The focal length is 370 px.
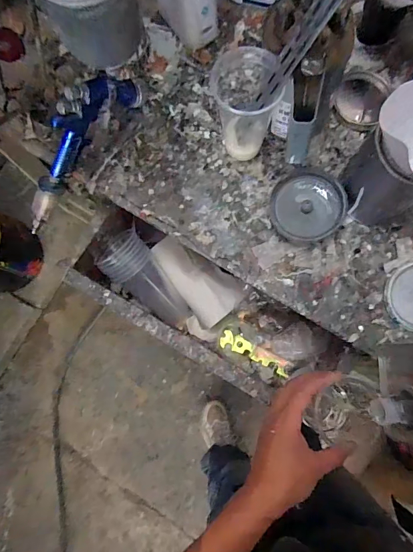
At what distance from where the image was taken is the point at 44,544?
4.036 ft

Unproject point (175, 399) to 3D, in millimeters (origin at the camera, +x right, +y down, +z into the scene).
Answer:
(-105, 431, 1287)

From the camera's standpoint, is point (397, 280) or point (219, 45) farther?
point (219, 45)

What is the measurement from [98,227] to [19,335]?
3.005ft

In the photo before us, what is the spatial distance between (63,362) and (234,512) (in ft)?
3.74

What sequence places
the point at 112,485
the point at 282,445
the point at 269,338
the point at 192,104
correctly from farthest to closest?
the point at 112,485 → the point at 269,338 → the point at 192,104 → the point at 282,445

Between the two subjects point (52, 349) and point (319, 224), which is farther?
point (52, 349)

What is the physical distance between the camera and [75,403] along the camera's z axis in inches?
52.19

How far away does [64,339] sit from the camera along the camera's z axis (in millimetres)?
1410

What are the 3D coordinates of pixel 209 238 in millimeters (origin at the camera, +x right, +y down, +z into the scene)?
(6, -54, 544)

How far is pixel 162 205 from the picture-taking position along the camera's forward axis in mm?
560

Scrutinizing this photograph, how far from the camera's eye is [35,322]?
136.5 centimetres

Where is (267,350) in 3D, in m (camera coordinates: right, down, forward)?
(0.119, 0.143, 0.708)

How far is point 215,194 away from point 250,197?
0.167 feet

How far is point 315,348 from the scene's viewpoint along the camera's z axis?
0.70m

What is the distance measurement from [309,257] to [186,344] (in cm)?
22.9

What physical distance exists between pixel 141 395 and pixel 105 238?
0.81 metres

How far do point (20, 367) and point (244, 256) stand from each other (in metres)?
1.15

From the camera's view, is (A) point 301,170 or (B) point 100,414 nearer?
(A) point 301,170

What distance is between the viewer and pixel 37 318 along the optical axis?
1.37 metres

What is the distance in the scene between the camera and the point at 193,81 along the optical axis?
0.59 meters

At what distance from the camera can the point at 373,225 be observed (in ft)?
1.75

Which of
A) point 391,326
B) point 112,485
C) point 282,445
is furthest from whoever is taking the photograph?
point 112,485
